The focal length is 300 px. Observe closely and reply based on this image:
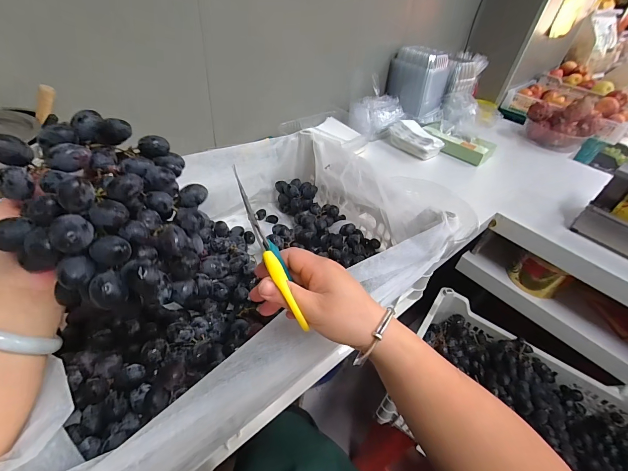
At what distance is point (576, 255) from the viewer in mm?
676

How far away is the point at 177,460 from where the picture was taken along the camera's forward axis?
0.244 meters

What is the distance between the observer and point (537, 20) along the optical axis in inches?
44.54

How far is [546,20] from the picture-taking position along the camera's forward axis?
3.804 feet

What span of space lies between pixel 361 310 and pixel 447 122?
39.83 inches

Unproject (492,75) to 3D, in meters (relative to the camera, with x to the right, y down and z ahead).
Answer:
(0.765, -0.684, 1.302)

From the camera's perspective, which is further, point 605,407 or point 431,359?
point 605,407

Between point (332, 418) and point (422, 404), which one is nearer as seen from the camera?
point (422, 404)

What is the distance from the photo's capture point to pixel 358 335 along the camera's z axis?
10.17 inches

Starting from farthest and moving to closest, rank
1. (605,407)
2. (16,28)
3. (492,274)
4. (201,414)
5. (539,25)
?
(539,25)
(492,274)
(605,407)
(16,28)
(201,414)

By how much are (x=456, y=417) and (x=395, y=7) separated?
4.460 feet

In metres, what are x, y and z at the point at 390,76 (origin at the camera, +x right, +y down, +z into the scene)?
(0.276, -0.574, 1.098)

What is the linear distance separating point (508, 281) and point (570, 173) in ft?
1.577

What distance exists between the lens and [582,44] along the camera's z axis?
56.59 inches

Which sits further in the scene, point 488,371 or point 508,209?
point 508,209

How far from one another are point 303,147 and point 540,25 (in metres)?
1.204

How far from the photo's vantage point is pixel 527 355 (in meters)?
0.723

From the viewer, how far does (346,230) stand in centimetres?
56.0

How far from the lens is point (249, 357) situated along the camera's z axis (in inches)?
10.65

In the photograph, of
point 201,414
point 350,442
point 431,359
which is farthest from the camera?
point 350,442

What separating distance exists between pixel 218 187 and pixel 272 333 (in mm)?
322

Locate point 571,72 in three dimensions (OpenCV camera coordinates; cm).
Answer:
(117.3, -74.3, 138.7)

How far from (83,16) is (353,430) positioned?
1293 mm
